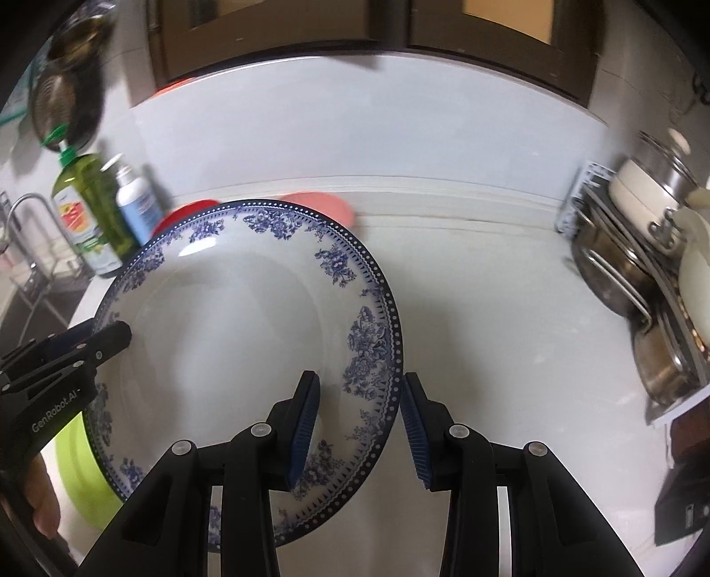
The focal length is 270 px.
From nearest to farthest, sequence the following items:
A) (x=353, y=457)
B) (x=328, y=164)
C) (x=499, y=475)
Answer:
(x=499, y=475), (x=353, y=457), (x=328, y=164)

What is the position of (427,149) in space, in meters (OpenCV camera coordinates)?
(0.089, -0.202, 0.306)

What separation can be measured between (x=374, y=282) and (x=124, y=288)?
15.8cm

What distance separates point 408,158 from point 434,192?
0.203 ft

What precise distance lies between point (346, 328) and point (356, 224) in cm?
26.3

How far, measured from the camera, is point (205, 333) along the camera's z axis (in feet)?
0.452

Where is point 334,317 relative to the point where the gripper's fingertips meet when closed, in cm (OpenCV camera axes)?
(-1.3, -3.1, 0.2)

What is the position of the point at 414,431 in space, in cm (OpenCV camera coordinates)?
(1.9, 4.3, 8.5)

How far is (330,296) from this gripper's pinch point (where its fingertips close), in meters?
0.044

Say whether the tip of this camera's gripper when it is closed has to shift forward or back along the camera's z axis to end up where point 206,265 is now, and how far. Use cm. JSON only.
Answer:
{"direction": "forward", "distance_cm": 2.2}

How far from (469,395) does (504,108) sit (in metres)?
0.345

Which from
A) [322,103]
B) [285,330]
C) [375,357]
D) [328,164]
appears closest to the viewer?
[375,357]

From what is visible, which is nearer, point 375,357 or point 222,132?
point 375,357

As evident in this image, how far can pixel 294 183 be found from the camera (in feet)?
1.105

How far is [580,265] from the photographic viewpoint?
0.334 meters

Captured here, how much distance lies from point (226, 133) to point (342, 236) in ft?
0.880

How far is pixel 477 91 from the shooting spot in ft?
0.764

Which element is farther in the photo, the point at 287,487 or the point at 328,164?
the point at 328,164

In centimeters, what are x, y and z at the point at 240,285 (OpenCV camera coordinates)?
(-6.9, -1.2, 14.8)

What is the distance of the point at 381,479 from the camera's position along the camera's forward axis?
181 millimetres

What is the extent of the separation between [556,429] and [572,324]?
14.4 cm

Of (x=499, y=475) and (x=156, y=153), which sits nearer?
(x=499, y=475)

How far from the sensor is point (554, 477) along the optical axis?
4.8 centimetres

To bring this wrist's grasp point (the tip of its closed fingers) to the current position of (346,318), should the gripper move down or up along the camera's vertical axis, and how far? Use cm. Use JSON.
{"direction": "up", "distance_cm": 3.0}

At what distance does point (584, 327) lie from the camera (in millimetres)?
265

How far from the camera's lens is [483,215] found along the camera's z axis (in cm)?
37.5

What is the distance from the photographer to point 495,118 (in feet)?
0.853
